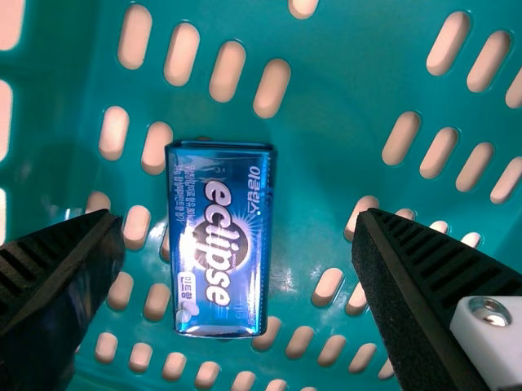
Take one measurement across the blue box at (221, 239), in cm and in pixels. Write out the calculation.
Physical size ~ 3.7 cm
Opposite edges: (169, 237), (270, 242)
Size in pixels = sqrt((270 - 169)**2 + (242 - 237)**2) = 101 px
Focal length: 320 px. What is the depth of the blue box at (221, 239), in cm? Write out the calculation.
Depth = focal length * physical size / size in pixels = 320 * 3.7 / 101 = 11.7 cm
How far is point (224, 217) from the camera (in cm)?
11.5
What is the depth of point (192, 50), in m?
0.12
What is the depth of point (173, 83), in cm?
12.1
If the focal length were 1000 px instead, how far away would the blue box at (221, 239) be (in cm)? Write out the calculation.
Depth = focal length * physical size / size in pixels = 1000 * 3.7 / 101 = 36.6 cm
